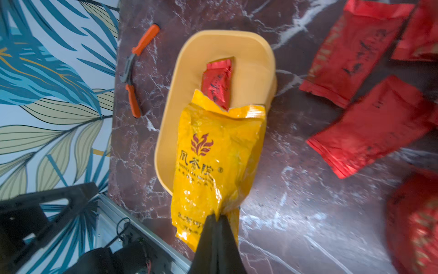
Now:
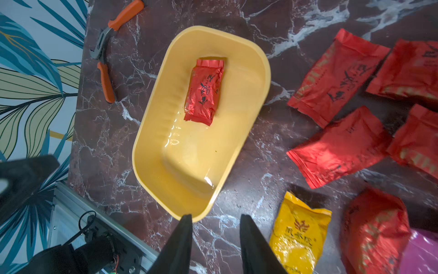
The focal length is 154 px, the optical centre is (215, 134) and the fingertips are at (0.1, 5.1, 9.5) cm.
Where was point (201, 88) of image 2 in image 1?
[211, 88]
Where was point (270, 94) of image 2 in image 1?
[281, 83]
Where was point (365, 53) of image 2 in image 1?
[382, 17]
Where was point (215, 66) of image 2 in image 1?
[224, 66]
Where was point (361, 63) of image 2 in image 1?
[379, 28]
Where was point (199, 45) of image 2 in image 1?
[207, 50]
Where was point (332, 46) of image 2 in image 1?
[341, 19]
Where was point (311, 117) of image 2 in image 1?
[329, 98]
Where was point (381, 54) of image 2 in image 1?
[403, 13]
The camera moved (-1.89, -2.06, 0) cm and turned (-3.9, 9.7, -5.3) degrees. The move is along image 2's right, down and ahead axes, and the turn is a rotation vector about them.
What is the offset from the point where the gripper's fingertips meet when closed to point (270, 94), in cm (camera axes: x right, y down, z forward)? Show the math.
Same point in image 1: (281, 83)
Lens distortion: small, but non-square pixels can throw off triangulation
Estimated depth ≈ 23.5 cm
Right of the camera ≈ 8.5 cm
Down from the camera ≈ -5.7 cm
Offset = (right, down, depth) - fingertips = (8.5, -5.7, 23.5) - (0.1, 5.1, 9.5) = (8.4, -10.8, 14.0) cm
Between the fingers? no
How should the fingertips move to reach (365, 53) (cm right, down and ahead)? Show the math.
Same point in image 1: (382, 17)
Lens distortion: small, but non-square pixels can throw off triangulation
Estimated depth ≈ 17.6 cm
Right of the camera ≈ 17.2 cm
Down from the camera ≈ -8.7 cm
Offset = (right, down, depth) - fingertips = (17.2, -8.7, 17.6) - (0.1, 5.1, 9.5) = (17.1, -13.8, 8.1) cm
Between the fingers? no
